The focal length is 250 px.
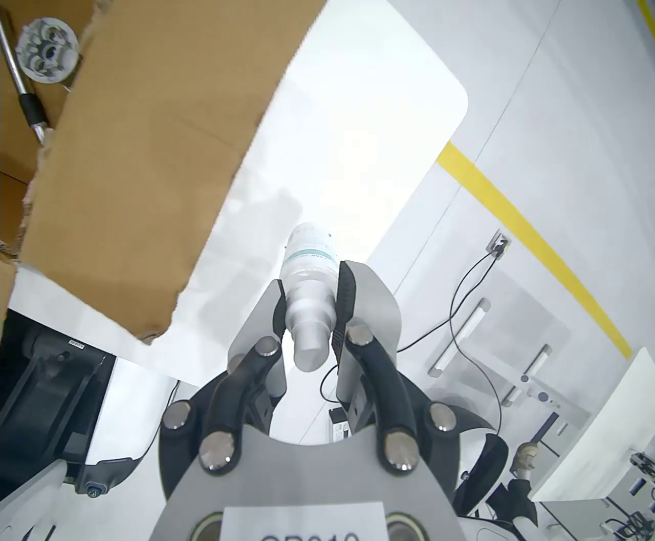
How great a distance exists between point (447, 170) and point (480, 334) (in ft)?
2.858

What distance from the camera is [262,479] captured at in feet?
0.205

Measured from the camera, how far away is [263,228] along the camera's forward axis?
34.8cm

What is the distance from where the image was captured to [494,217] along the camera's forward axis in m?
1.167

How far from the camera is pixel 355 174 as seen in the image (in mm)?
355

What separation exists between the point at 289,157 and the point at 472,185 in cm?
109.8

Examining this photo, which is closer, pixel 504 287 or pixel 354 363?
pixel 354 363

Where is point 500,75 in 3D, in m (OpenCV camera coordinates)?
(0.805, -0.879, 0.986)

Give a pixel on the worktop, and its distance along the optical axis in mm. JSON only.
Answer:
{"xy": [358, 128], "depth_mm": 337}

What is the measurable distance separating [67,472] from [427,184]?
1.518 m

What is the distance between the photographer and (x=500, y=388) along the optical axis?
4.782 feet

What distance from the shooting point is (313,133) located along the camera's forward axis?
12.86 inches

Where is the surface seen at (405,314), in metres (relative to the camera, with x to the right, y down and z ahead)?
(0.409, 0.190, 1.160)

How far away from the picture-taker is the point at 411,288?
113.8 centimetres

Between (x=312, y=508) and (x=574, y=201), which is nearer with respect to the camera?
(x=312, y=508)

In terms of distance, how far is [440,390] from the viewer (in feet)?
4.385

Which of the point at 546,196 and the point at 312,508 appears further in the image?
the point at 546,196

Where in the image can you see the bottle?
(310, 255)

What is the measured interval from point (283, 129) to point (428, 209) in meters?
0.910
